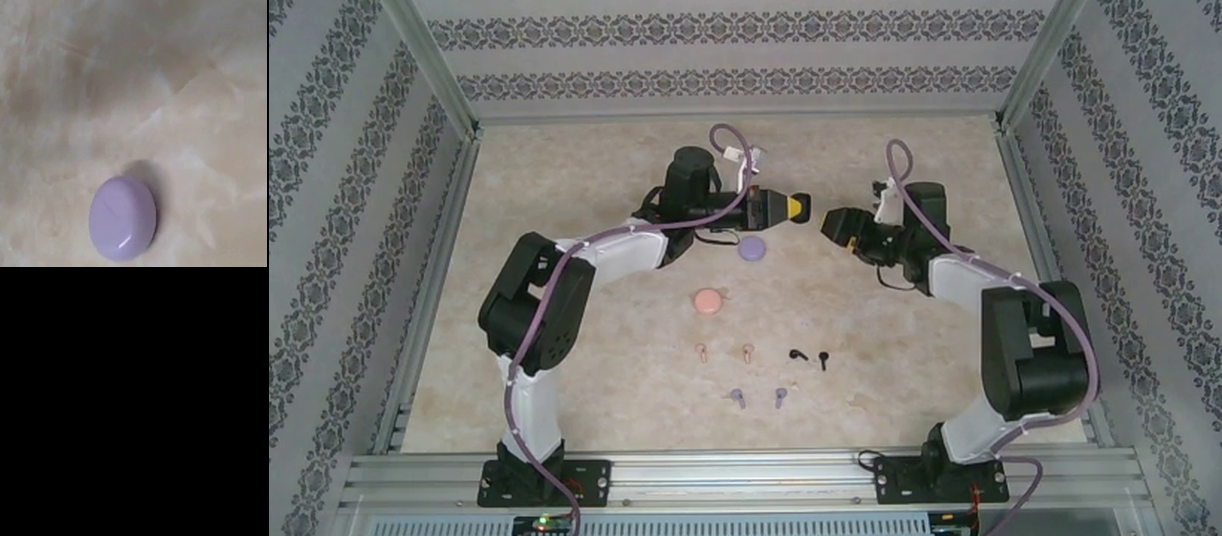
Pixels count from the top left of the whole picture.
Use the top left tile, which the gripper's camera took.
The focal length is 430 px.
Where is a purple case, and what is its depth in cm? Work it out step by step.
Position in the image: (121, 216)
Opposite edges: (123, 176), (123, 261)
Span in the image = 261 − 176 = 85 px
Physical span ≈ 4.8 cm
Depth = focal length × physical span ÷ span in the image = 430 × 4.8 ÷ 85 = 24.3 cm
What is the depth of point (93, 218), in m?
0.26
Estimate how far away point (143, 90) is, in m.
0.27
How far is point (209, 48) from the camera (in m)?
0.23
